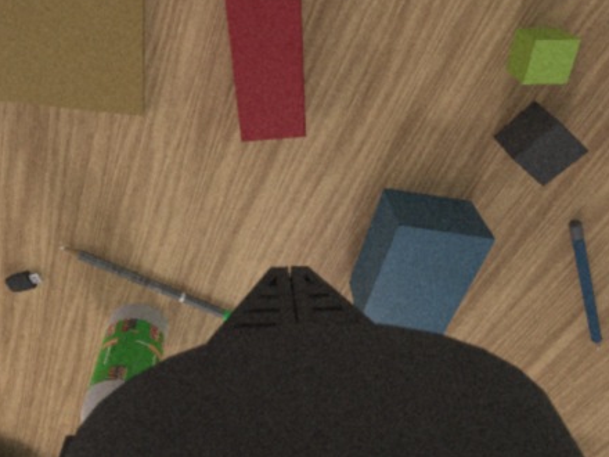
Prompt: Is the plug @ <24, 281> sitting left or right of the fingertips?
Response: left

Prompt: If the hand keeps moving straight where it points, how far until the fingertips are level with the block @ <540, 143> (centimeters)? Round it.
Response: about 14 cm

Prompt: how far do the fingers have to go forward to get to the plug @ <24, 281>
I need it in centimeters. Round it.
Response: about 17 cm

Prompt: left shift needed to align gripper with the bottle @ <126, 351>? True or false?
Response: true

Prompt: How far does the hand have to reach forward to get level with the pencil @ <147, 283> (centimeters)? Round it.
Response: about 17 cm

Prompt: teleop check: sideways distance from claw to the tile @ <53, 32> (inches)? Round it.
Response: 4 in left

